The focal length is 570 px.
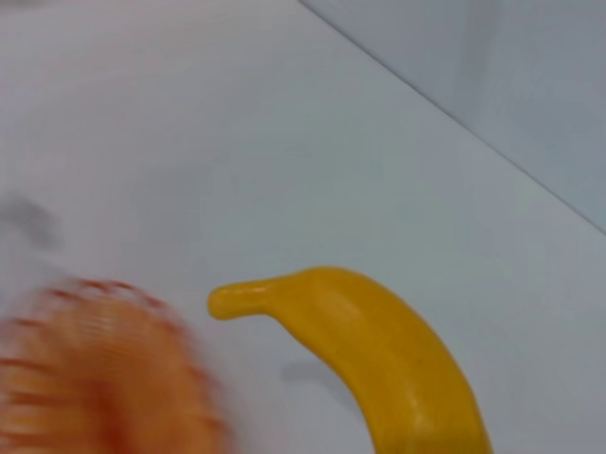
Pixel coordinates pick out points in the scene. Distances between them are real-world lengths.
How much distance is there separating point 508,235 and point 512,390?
0.14m

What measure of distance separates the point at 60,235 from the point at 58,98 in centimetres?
20.0

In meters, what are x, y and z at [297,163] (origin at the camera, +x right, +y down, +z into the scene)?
(-0.010, -0.061, 0.535)

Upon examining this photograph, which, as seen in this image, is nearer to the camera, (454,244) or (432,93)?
(454,244)

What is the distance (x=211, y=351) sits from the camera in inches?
15.75

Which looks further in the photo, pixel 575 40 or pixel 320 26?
pixel 320 26

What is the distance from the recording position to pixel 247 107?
59.5 centimetres

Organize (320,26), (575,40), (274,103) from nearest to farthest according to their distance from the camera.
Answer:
(575,40) < (274,103) < (320,26)

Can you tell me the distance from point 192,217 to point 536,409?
0.30 metres

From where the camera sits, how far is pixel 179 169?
1.737 feet

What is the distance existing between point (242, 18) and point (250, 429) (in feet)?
1.74

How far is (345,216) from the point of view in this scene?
48.9 centimetres

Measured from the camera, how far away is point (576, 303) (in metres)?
0.42

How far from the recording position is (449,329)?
16.18 inches

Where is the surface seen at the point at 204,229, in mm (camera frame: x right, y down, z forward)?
(-88, 1, 478)

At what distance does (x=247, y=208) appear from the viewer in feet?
1.63

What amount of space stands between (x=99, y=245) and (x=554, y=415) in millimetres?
356

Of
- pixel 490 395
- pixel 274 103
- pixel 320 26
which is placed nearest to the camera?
pixel 490 395

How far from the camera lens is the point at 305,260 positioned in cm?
45.5

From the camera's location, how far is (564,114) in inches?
18.54

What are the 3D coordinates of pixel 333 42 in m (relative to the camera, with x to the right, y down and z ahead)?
(0.029, -0.220, 0.681)

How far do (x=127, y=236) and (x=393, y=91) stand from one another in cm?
31.6

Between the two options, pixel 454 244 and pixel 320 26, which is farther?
pixel 320 26
